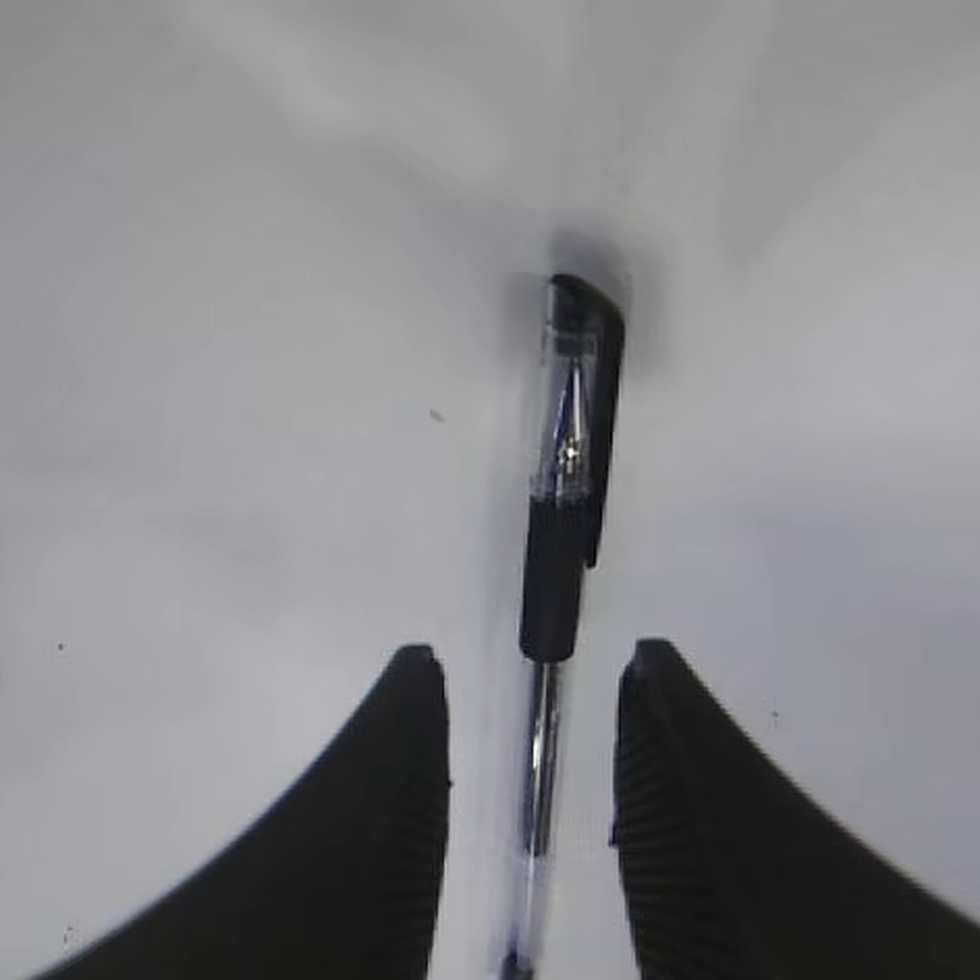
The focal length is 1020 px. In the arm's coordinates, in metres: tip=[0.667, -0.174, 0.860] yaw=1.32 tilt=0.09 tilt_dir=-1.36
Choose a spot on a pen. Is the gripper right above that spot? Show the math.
Pen: at (582, 322)
Going straight down, the gripper lands at: (542, 461)
Error right in the image ≈ 0.006 m
Error up in the image ≈ 0.024 m
Image right, in the arm's axes = (cos(yaw), sin(yaw)) = (cos(1.32), sin(1.32)) = (0.248, 0.969)
Image up, in the arm's axes = (-sin(yaw), cos(yaw)) = (-0.969, 0.248)
Move = error right × image right + error up × image up = 0.006 × (0.248, 0.969) + 0.024 × (-0.969, 0.248) = (-0.022, 0.012) m
Goal = tip + move = (0.667, -0.174) + (-0.022, 0.012) = (0.645, -0.162) m
Length of the move = √((-0.022)² + 0.012²) = 0.025 m
Lined up (within 0.02 m)? 0.025 ≥ 0.02, so no
